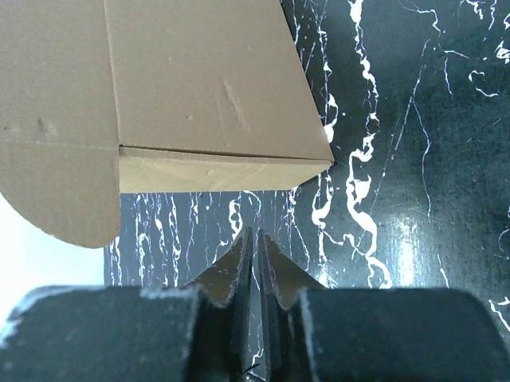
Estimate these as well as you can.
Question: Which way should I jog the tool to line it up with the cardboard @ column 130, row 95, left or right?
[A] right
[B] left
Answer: B

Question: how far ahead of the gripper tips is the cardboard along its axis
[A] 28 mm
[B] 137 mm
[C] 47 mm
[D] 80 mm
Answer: D

